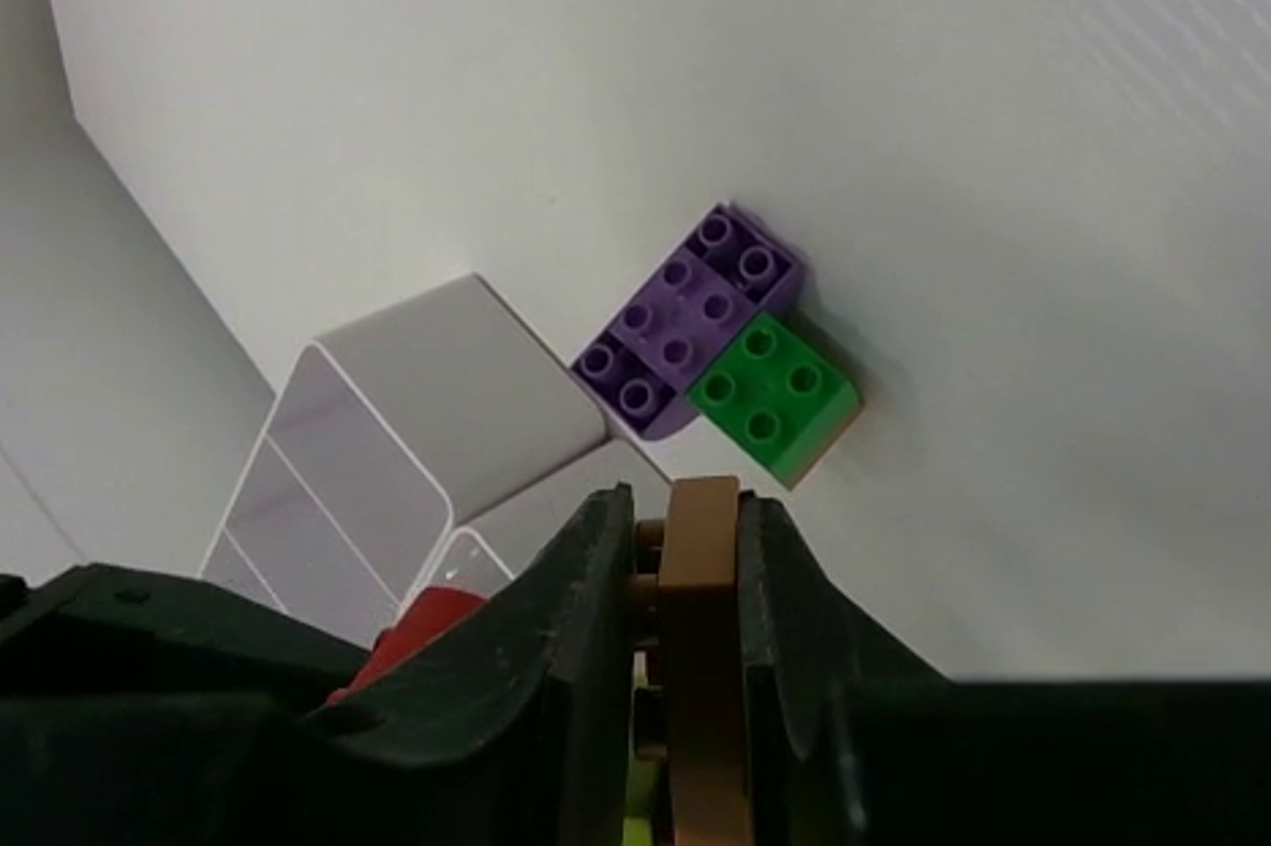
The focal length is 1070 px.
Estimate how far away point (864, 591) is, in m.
0.34
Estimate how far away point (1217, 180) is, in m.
0.20
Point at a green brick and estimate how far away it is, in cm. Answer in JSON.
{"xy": [779, 401], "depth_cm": 27.5}
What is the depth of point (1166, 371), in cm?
22.4
